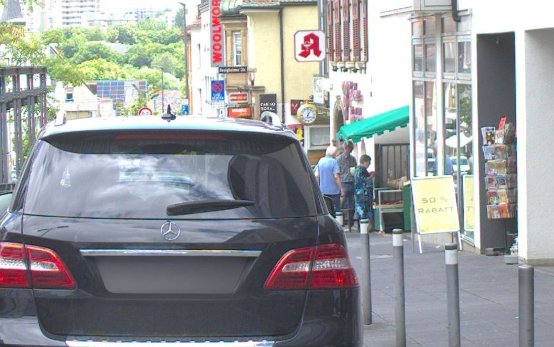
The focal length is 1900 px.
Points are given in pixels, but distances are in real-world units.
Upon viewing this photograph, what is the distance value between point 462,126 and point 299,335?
21.5m

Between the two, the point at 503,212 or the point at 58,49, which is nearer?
the point at 503,212

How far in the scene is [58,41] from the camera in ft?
140

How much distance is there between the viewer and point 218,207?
28.3ft

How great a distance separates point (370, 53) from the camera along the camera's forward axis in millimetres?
43597

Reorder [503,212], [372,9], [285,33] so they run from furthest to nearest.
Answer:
[285,33]
[372,9]
[503,212]

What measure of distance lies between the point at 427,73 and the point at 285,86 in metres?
42.1

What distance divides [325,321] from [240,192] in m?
1.15

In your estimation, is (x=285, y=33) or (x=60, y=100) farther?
(x=285, y=33)

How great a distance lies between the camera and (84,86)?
40395 millimetres

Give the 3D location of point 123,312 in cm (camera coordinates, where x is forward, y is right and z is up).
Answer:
(855, -69, -62)

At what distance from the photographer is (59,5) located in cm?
4190

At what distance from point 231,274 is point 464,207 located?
20.1 metres

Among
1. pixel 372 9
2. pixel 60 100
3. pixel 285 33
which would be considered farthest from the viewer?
pixel 285 33

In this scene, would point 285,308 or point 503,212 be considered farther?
point 503,212

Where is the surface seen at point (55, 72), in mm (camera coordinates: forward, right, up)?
(36699, -4295, 1945)

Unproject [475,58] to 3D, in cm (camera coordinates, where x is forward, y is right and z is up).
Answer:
(2850, 296, 170)

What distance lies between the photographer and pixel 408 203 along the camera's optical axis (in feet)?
130

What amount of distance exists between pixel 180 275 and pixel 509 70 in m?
18.6

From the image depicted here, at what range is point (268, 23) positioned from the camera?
3039 inches

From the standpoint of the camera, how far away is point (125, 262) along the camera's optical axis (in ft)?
28.2

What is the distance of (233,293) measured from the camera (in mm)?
8720

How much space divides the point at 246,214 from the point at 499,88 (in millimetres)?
18453
